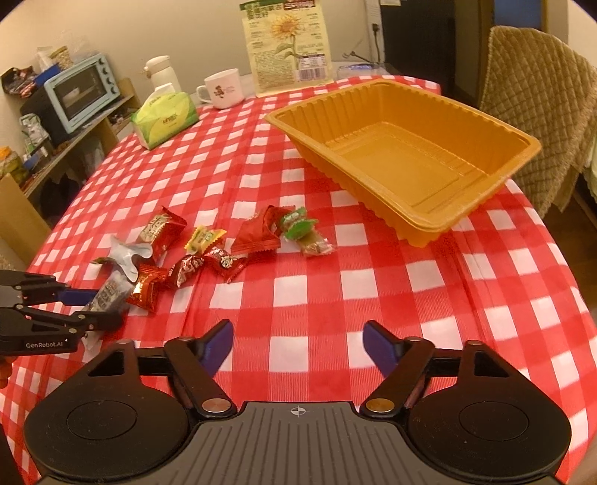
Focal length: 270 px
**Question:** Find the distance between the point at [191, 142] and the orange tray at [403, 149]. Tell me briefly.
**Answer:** 0.381 m

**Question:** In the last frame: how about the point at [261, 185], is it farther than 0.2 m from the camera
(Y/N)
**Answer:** Y

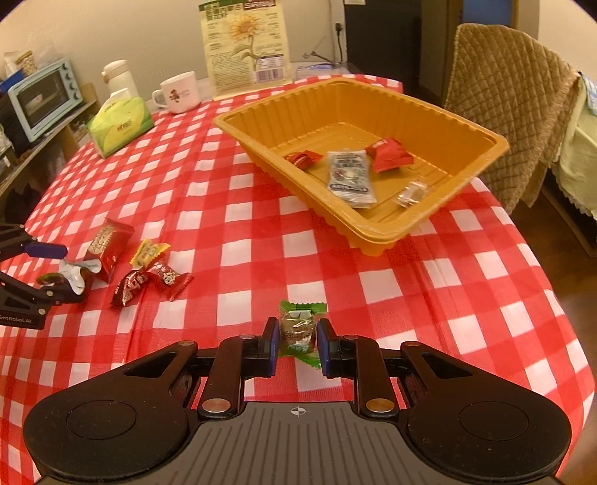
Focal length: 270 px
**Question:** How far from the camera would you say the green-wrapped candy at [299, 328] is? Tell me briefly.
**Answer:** 0.135 m.

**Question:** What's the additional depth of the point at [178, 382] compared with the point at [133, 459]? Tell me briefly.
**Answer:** Depth difference is 0.033 m.

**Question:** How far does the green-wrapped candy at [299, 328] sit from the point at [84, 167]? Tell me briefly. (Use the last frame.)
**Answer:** approx 0.620 m

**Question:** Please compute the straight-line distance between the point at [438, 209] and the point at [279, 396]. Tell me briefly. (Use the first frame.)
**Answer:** About 0.225 m, straight-line.

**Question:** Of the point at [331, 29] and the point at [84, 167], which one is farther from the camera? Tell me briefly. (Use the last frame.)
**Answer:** That would be the point at [331, 29].

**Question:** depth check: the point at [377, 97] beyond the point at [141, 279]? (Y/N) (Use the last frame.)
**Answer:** Y

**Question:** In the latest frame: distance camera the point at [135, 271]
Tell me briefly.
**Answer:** I'd say 0.223 m.

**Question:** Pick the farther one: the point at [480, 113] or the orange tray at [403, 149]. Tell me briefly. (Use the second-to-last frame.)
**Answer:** The orange tray at [403, 149].

